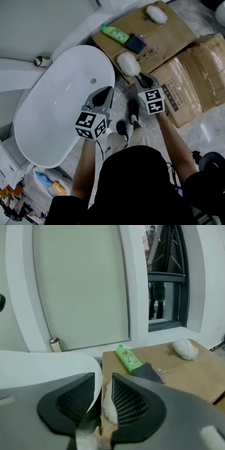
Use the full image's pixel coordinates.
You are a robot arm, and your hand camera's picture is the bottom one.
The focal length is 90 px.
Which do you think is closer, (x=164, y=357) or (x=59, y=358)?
(x=164, y=357)

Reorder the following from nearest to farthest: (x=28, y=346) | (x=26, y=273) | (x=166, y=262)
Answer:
(x=26, y=273) < (x=28, y=346) < (x=166, y=262)

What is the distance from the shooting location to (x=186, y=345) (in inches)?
19.62

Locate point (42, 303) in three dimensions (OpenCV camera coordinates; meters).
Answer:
(-0.641, -0.311, 0.685)

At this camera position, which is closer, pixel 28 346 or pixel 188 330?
pixel 28 346

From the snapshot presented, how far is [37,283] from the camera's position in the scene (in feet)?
1.97

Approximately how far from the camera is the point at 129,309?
2.736 feet

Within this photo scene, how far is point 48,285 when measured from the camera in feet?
2.08

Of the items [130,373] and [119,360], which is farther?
[119,360]

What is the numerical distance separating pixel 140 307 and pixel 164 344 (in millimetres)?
328

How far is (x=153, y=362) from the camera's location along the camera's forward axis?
0.53 metres

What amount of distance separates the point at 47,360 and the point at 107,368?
0.57 meters

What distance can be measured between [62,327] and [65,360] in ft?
1.05

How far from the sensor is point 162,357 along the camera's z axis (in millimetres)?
545

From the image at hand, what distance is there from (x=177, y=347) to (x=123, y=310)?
53.6 cm

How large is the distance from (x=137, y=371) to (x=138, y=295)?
1.682ft

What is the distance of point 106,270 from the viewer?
2.216 ft

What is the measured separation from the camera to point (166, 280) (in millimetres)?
891

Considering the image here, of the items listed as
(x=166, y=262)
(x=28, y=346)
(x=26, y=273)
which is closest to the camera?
(x=26, y=273)

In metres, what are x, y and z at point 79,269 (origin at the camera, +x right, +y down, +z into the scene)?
(-0.271, -0.563, 0.632)

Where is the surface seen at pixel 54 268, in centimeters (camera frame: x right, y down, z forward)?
(-48.7, -58.5, 58.5)

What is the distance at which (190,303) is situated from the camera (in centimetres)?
97.0

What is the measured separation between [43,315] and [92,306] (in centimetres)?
47.9
